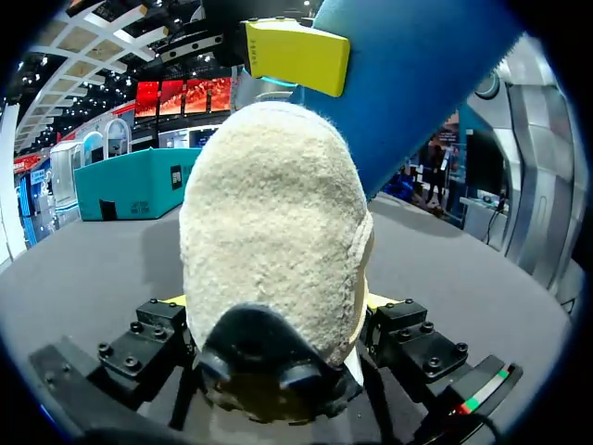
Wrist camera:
Prompt: Quick sanity check: the point at x=344, y=255 more than 0.9 in out from the camera?
Response: Yes

Prompt: Quick sanity check: the point at x=181, y=145 more than 250 in out from the camera?
Response: No

Prompt: Quick sanity check: the point at x=349, y=253 more than 4 in out from the camera?
Response: No

Prompt: Quick sanity check: the point at x=191, y=82 more than 90 in out from the camera?
Response: Yes

Prompt: Quick sanity check: the point at x=169, y=251 more than 5.2 in out from the camera?
Response: Yes

Prompt: Quick sanity check: the point at x=313, y=218 more than 3 in out from the camera?
Response: No

Prompt: Find the depth of the point at x=218, y=261. Answer in inches.
Response: 1.9

